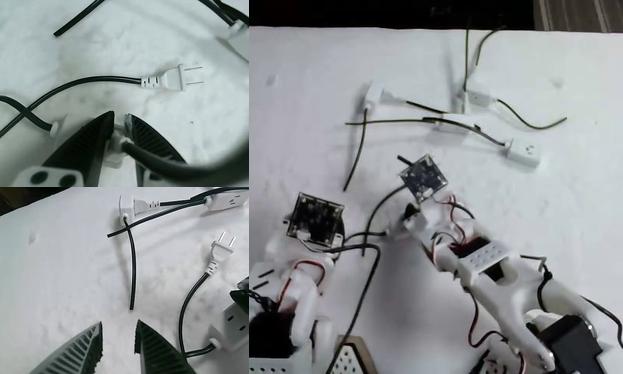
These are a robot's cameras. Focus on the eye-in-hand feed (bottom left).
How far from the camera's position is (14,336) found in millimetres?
230

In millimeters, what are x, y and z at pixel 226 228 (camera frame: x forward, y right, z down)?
(242, 110, -56)

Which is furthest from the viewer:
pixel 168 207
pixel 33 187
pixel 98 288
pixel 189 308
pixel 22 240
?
pixel 33 187

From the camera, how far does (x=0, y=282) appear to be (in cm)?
27.4

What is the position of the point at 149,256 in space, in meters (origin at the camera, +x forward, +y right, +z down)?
(0.244, 0.028, -0.027)

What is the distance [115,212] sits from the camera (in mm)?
287

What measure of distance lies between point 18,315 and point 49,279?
5.5cm

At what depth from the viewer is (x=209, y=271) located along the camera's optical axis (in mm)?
220

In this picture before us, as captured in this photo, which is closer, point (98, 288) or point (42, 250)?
point (98, 288)

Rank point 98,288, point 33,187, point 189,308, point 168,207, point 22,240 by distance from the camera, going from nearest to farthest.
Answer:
point 189,308 → point 98,288 → point 168,207 → point 22,240 → point 33,187

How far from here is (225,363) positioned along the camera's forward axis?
180 millimetres

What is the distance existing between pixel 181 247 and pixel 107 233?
0.09m

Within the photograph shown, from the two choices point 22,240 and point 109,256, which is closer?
point 109,256

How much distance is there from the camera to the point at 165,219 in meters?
0.26

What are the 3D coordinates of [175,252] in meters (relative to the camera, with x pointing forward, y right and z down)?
(0.240, 0.056, -0.031)

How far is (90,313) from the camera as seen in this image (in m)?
0.23

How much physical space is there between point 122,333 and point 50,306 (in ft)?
0.30

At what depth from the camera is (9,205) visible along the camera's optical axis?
698mm

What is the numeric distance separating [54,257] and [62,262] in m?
0.02

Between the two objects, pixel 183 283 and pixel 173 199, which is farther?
pixel 173 199

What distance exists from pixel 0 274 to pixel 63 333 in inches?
5.35

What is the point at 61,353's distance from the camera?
0.10 metres

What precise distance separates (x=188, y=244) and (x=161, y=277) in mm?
49
